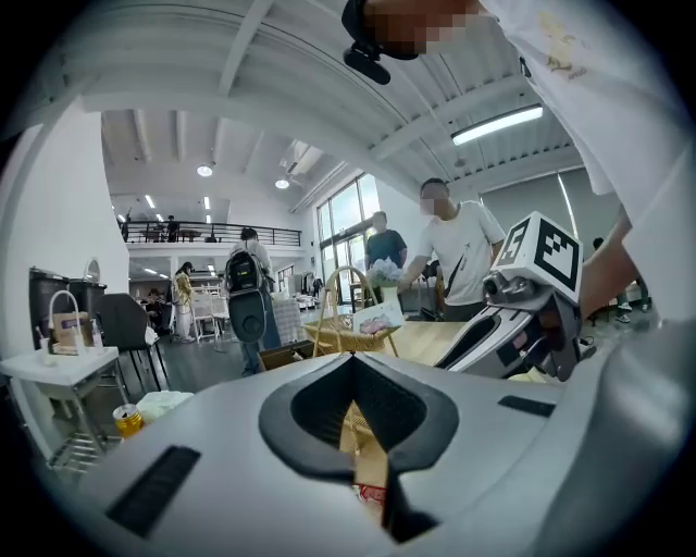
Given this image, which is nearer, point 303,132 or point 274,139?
point 303,132

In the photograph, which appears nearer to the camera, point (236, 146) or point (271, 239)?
point (236, 146)

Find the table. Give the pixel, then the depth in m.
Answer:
(426, 342), 0.699 m

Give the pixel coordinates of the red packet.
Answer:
(374, 496)

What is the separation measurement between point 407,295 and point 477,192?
101.80 inches

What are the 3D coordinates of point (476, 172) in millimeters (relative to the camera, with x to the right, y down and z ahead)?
(2504, -2056, 2476)

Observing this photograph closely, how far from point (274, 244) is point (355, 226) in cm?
302.2

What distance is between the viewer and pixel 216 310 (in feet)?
7.400

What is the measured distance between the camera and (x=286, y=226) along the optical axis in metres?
5.826

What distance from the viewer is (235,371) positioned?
4.425ft

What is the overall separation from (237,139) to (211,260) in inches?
145.19

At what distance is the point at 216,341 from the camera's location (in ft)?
7.242

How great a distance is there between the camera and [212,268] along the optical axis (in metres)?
4.446

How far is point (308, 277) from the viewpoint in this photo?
5751mm

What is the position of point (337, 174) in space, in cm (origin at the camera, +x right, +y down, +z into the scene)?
(-38.8, -297.1, 438.4)

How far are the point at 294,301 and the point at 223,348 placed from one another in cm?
139.4

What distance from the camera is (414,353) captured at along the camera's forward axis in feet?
2.007

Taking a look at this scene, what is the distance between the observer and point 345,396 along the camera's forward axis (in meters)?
0.091

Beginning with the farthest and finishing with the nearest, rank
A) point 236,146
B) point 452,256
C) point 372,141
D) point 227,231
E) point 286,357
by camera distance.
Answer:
1. point 227,231
2. point 236,146
3. point 372,141
4. point 452,256
5. point 286,357
